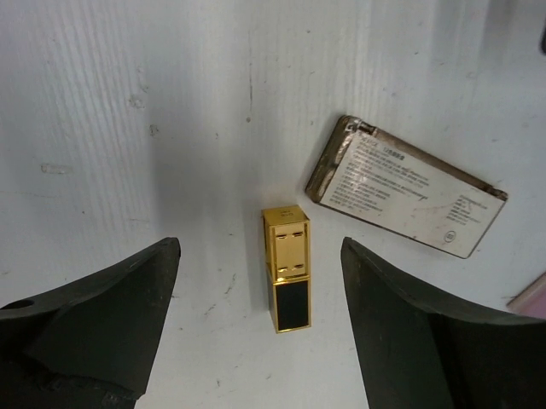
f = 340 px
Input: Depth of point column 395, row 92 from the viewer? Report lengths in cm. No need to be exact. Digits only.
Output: 18
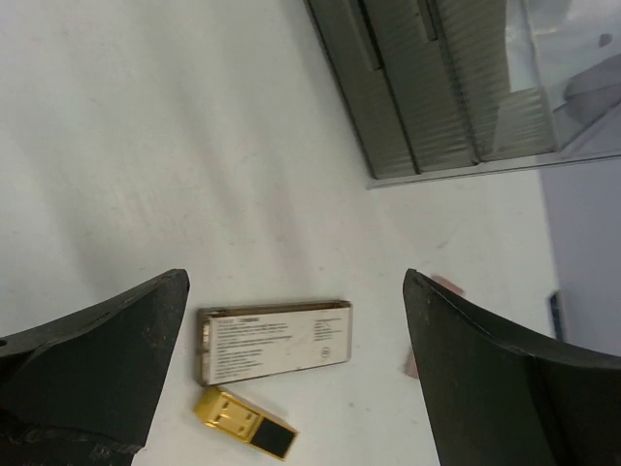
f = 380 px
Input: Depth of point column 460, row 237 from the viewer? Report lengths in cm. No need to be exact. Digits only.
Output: 42
